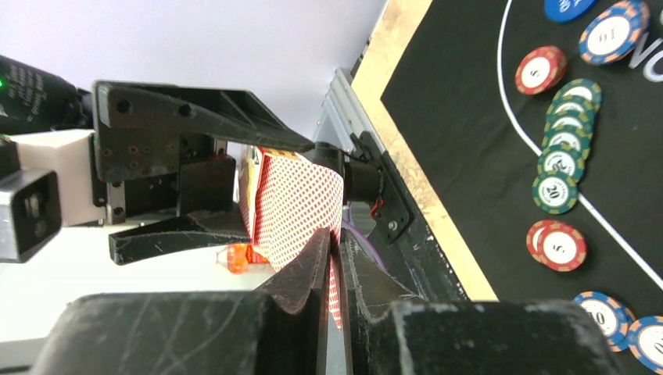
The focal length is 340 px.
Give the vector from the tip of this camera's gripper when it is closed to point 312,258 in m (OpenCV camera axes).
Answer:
(-0.006, -0.006, -0.045)

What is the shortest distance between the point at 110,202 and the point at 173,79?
1.672 feet

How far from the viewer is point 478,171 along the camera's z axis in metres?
0.386

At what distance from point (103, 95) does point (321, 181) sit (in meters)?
0.131

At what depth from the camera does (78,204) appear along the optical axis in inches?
8.24

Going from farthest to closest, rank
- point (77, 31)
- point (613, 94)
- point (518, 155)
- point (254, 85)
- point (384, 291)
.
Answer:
1. point (254, 85)
2. point (77, 31)
3. point (518, 155)
4. point (613, 94)
5. point (384, 291)

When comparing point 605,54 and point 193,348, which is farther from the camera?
point 605,54

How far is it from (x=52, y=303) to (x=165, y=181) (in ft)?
8.260

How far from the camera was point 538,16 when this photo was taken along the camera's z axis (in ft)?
1.080

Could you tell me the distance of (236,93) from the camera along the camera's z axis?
0.821ft

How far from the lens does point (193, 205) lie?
25.6 centimetres

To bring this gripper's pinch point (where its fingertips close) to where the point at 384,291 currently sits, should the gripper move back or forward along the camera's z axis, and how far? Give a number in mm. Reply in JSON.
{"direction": "back", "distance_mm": 69}

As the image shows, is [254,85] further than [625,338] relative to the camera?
Yes

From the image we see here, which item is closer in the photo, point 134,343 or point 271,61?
point 134,343

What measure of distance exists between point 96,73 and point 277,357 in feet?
2.422

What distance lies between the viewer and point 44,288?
2043mm

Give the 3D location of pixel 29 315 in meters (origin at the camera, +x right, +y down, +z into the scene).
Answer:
(-1.848, 0.737, 2.011)

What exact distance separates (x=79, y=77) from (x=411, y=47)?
0.579 meters

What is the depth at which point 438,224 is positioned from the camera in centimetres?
43.8

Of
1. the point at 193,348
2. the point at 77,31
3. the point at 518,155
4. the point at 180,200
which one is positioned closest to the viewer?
the point at 193,348

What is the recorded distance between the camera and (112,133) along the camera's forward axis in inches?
7.85

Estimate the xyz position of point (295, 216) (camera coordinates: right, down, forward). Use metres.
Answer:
(-0.022, 0.012, 0.173)

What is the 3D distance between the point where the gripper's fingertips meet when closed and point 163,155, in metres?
0.149

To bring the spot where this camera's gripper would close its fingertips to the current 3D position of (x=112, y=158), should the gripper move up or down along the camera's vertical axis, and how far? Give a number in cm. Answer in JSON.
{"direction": "up", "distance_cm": 4.6}

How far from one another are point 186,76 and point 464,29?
50.2 centimetres

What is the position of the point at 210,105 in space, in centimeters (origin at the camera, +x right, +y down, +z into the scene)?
(-8.9, -6.1, 23.8)

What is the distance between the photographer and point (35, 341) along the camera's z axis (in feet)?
6.596
